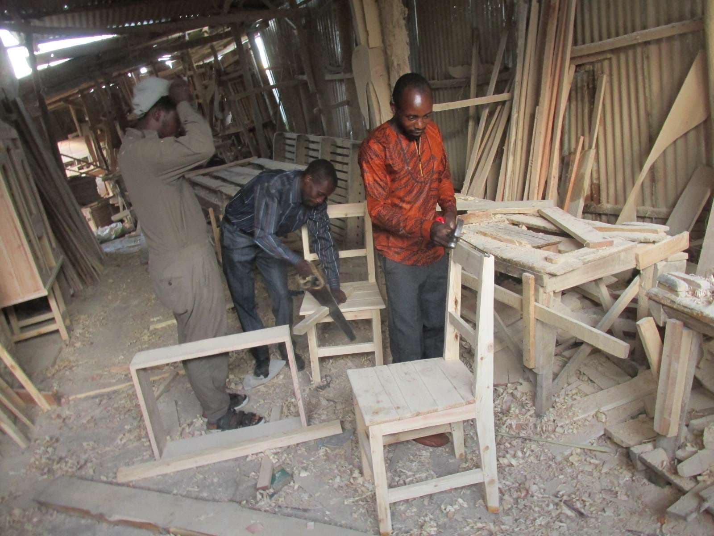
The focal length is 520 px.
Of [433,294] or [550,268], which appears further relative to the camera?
[433,294]

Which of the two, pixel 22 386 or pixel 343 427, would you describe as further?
pixel 22 386

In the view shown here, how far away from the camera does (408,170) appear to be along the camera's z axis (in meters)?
2.79

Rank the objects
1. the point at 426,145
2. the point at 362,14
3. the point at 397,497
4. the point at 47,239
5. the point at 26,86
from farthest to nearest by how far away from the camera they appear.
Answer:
the point at 26,86 > the point at 47,239 > the point at 362,14 > the point at 426,145 > the point at 397,497

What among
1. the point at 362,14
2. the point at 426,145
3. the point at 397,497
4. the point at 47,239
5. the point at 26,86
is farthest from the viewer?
the point at 26,86

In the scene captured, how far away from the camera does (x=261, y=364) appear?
3930mm

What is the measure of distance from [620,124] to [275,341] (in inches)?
124

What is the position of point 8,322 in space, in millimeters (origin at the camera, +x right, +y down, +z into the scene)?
(-3250, 505, 4887)

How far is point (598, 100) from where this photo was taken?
4.11m

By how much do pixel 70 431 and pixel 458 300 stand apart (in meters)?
2.81

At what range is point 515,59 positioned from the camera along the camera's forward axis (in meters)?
4.80

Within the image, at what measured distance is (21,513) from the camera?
2.83 meters

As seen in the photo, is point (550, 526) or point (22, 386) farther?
point (22, 386)

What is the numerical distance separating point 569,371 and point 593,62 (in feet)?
8.31

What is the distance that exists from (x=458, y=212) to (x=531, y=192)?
88 centimetres

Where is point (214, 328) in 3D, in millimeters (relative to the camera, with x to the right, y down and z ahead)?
(-859, 366, 3170)

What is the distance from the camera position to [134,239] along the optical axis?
934cm

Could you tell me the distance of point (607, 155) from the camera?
4215 millimetres

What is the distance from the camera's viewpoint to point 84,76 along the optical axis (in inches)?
387

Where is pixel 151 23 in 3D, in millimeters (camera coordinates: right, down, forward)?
(-2709, -3208, 6898)

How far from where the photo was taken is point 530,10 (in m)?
4.28

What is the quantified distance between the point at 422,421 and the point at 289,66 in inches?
325

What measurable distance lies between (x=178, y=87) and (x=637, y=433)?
9.77 feet
